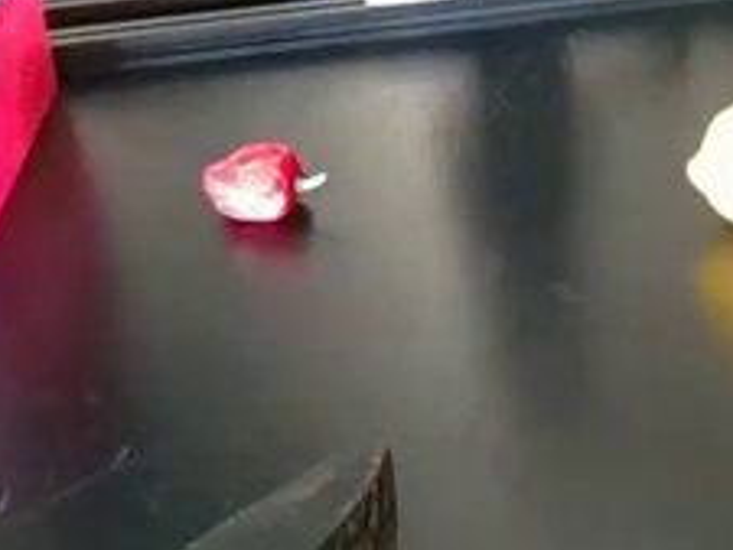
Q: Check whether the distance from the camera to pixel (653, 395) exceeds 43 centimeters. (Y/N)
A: N.
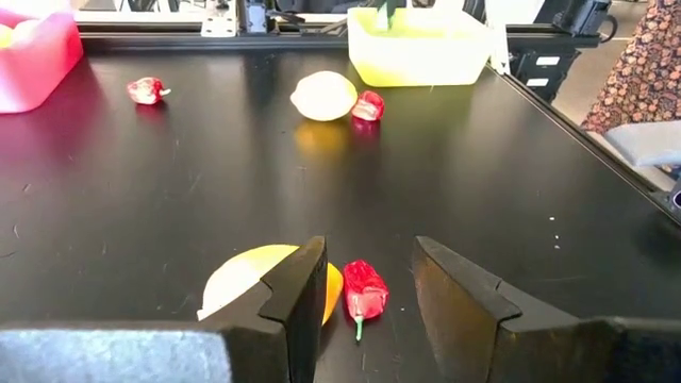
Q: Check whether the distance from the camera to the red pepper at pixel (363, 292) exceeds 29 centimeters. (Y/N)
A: N.
